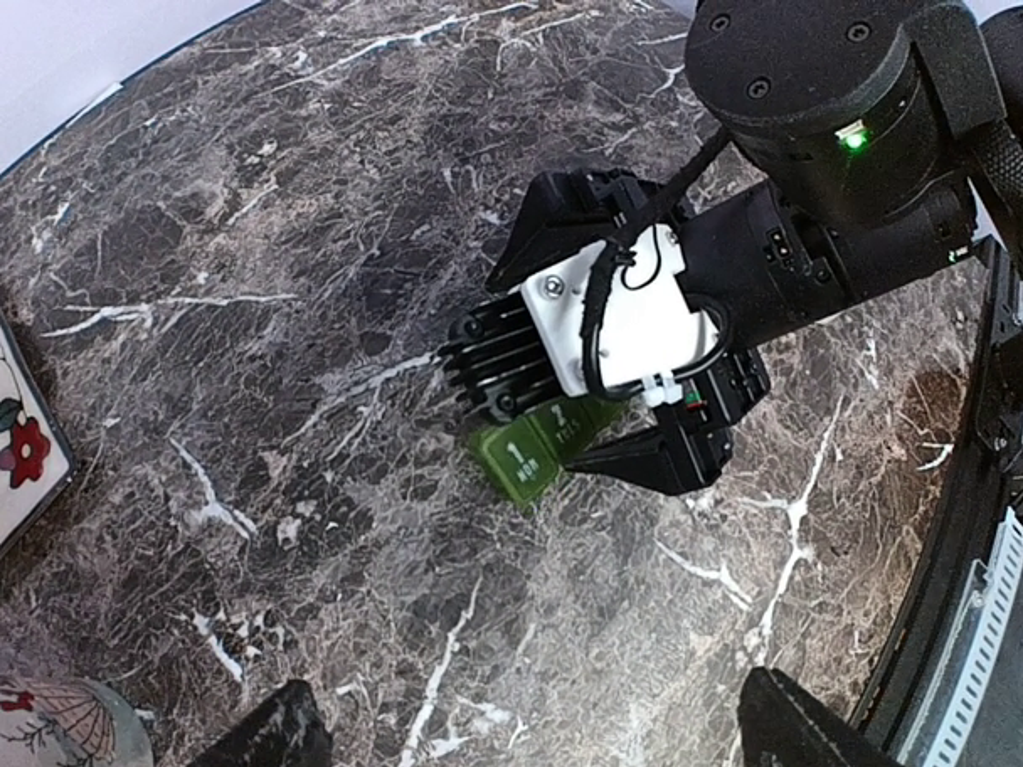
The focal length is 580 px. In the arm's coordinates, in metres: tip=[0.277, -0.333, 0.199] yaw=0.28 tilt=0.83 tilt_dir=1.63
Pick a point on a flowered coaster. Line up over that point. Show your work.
Flowered coaster: at (36, 454)
Where the gripper would land: (451, 660)
Gap right in the image ~ -0.233 m
Gap up in the image ~ 0.084 m
Image right, in the arm's axes = (cos(yaw), sin(yaw)) = (cos(0.28), sin(0.28)) = (0.961, 0.276)
Image up, in the arm's axes = (-sin(yaw), cos(yaw)) = (-0.276, 0.961)
Move = gap right * image right + gap up * image up = -0.233 * (0.961, 0.276) + 0.084 * (-0.276, 0.961) = (-0.247, 0.016) m
Goal = tip + move = (0.277, -0.333) + (-0.247, 0.016) = (0.030, -0.317) m
Distance to move = sqrt((-0.247)**2 + 0.016**2) = 0.248 m
Lined up before the move (within 0.02 m)? 0.248 >= 0.02, so no
